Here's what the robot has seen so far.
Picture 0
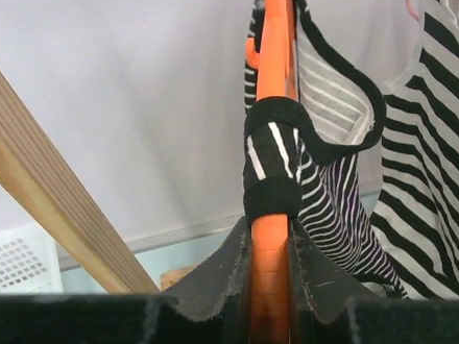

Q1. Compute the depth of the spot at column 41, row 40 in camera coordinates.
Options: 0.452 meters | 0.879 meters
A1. 0.452 meters

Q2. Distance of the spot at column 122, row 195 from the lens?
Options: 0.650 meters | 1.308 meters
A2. 0.650 meters

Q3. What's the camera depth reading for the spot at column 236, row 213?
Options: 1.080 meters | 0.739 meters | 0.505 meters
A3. 0.739 meters

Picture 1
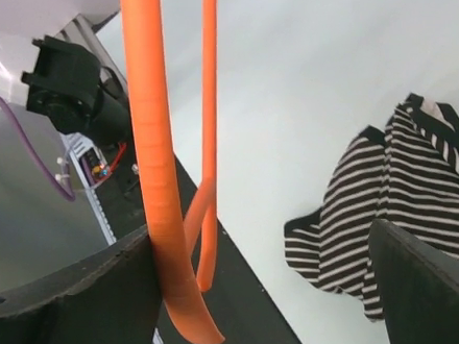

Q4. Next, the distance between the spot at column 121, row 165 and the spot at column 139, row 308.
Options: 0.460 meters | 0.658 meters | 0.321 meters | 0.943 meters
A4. 0.460 meters

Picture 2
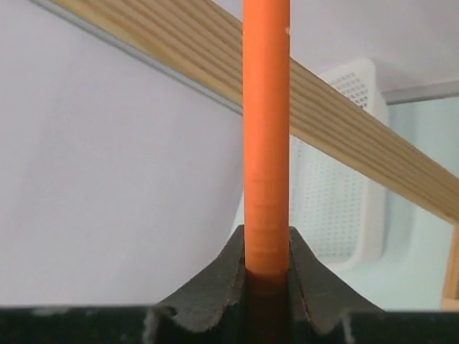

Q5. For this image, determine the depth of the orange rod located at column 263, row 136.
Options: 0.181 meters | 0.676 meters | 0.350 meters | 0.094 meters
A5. 0.094 meters

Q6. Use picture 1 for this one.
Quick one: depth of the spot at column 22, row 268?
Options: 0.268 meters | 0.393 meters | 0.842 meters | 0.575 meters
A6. 0.575 meters

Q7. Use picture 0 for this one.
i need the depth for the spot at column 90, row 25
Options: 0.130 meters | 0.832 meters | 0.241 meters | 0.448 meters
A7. 0.448 meters

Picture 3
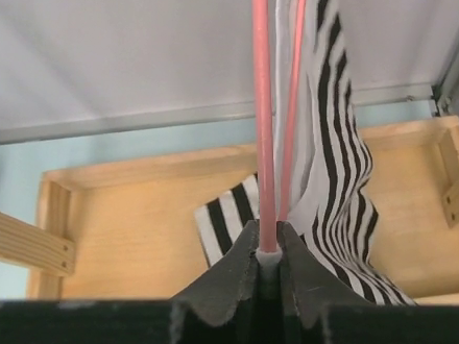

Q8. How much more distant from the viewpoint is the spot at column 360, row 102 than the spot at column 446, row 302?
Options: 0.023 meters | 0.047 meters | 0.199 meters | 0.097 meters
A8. 0.199 meters

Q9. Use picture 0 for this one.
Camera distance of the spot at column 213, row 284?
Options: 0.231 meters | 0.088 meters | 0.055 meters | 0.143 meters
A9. 0.088 meters

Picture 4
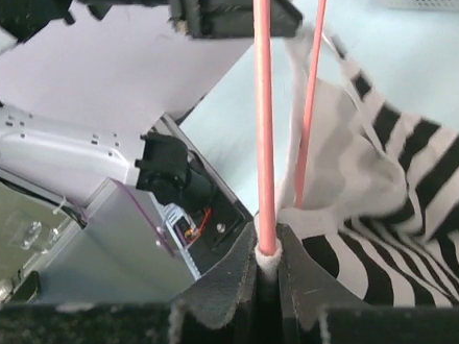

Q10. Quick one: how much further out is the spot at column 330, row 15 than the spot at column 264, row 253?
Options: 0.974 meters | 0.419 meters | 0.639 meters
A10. 0.639 meters

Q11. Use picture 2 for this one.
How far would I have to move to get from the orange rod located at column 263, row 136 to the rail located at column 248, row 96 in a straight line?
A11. 0.010 meters

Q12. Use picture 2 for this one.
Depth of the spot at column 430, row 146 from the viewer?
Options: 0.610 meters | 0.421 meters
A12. 0.610 meters

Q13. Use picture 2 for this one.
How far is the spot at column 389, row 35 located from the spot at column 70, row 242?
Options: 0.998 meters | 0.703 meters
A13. 0.703 meters

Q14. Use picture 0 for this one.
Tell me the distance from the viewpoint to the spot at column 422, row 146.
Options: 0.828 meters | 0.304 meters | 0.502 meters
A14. 0.502 meters

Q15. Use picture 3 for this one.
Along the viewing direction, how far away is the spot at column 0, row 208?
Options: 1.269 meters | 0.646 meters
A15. 0.646 meters

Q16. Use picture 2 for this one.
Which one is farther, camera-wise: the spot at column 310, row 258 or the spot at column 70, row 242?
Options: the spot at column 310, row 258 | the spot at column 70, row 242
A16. the spot at column 70, row 242

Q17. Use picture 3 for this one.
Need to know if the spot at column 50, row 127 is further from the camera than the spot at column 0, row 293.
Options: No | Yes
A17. Yes

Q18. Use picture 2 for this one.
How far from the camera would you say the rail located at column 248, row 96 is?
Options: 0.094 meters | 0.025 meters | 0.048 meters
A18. 0.094 meters

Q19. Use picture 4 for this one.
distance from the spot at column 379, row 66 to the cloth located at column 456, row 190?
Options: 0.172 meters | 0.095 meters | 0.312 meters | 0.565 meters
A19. 0.312 meters

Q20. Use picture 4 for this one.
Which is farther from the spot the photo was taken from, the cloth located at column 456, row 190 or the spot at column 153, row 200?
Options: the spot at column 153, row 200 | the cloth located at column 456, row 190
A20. the spot at column 153, row 200

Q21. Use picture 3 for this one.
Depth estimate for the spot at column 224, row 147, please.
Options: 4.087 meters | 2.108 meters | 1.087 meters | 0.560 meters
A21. 0.560 meters

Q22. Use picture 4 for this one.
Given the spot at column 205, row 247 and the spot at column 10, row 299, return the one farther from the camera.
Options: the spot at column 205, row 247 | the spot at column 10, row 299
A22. the spot at column 10, row 299

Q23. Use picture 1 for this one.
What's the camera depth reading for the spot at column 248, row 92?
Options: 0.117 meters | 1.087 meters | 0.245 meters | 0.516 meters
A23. 0.516 meters

